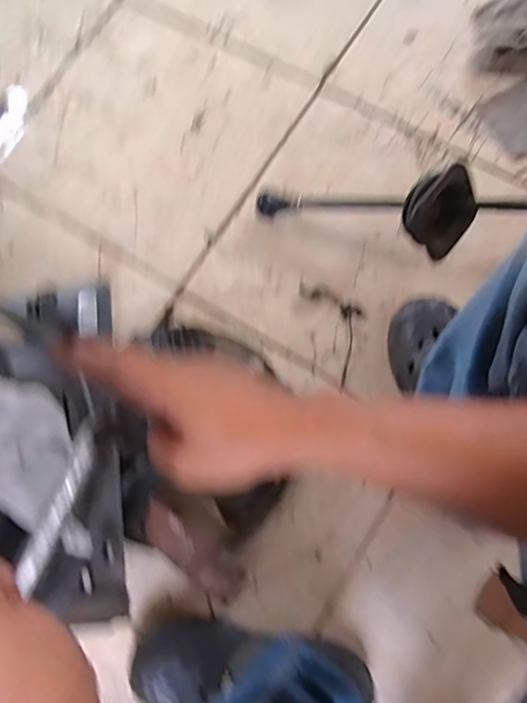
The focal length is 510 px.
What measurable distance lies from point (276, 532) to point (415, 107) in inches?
25.76

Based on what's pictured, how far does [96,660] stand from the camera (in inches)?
24.73

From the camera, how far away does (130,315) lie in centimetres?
73.7

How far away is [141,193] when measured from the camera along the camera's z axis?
0.768 meters

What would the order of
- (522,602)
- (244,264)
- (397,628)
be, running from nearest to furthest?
(522,602) < (397,628) < (244,264)

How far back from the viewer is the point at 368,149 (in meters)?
0.765

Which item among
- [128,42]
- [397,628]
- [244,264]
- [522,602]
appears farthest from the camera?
[128,42]

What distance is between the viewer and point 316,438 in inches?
11.48

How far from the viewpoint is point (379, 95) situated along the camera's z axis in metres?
0.779

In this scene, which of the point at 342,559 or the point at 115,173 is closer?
the point at 342,559

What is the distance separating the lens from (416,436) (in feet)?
0.929

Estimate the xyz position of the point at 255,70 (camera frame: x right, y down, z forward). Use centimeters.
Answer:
(-1.3, -44.5, 80.0)

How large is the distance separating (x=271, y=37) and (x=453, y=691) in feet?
3.203

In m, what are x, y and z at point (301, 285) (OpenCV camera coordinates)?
(0.055, -0.094, 0.728)

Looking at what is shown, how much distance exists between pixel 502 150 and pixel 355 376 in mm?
406

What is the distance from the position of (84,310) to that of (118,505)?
0.834 ft

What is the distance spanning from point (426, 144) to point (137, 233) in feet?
1.498

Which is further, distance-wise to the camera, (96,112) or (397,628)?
(96,112)

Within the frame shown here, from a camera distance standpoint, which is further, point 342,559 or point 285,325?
point 285,325

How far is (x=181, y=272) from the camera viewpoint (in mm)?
746

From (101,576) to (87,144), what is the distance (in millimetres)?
628

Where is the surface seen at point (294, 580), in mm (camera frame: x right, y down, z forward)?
(40, 290, 639)

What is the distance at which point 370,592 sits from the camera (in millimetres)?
630
